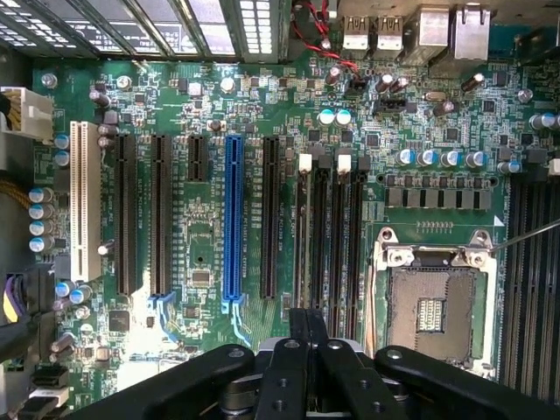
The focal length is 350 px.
I want to know how far the empty socket at <430, 306> is from the camera. Roughly is fine. Tell me briefly.
0.20 meters.

I want to know how far pixel <553, 213> is from the camera. Roughly is fine. Tell me briefly.
0.20 meters.

I want to know how far pixel <67, 341> is from the camera. Roughly is fine. Tell me briefly.
0.20 meters.

I want to know how far pixel <92, 217> is from the camera. Roughly is fine. Tell me briefly.
0.19 meters.

I want to know how far pixel <266, 211> is from the camera. Roughly is fine. Tell me briefly.
0.19 meters.

I want to know how far pixel <151, 272> is from the camera. Roughly is fine. Tell me briefly.
0.19 meters.

Estimate the distance between the camera and pixel <309, 304>. Roughly is fine. Tell me briefly.
Pixel <309, 304> sits about 0.20 meters away.

Checking: how far is pixel <395, 297> from my camera right now? Roughly is fine. Tell me briefly.
It's about 0.20 meters away.

